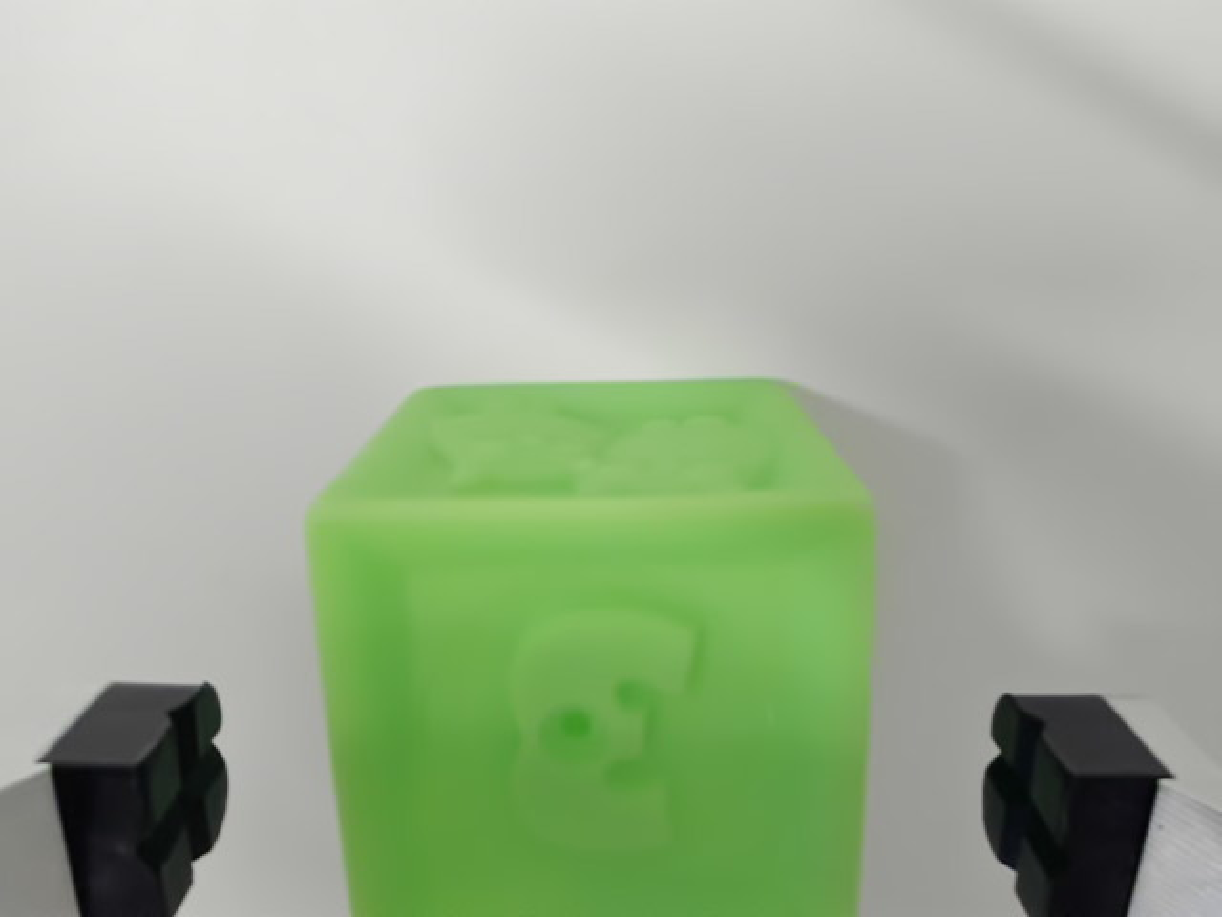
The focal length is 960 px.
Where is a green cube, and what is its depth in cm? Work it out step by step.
Position in the image: (596, 591)
Opposite edges: (321, 648), (869, 648)
Size in pixels = 869 - 321 = 548 px
True size: about 5.3 cm
Distance = focal length * true size / size in pixels = 960 * 5.3 / 548 = 9.3 cm
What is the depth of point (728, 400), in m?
0.127
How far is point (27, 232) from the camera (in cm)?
13.0
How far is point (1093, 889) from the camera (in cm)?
9.1
